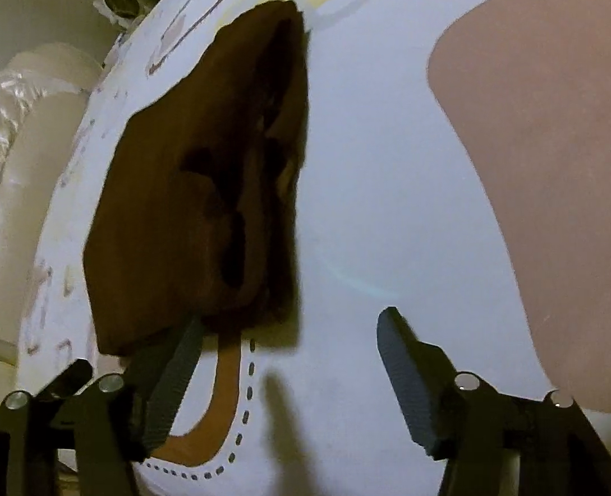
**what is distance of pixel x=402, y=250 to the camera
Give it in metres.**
About 0.120 m.

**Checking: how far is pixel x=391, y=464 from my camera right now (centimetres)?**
Close to 9.5 cm.

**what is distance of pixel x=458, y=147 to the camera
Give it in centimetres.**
The depth is 11.5 cm.

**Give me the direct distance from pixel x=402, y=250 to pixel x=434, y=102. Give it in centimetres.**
6.4 cm

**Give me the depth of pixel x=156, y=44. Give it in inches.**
24.5 in or so.

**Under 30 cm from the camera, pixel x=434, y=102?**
Yes

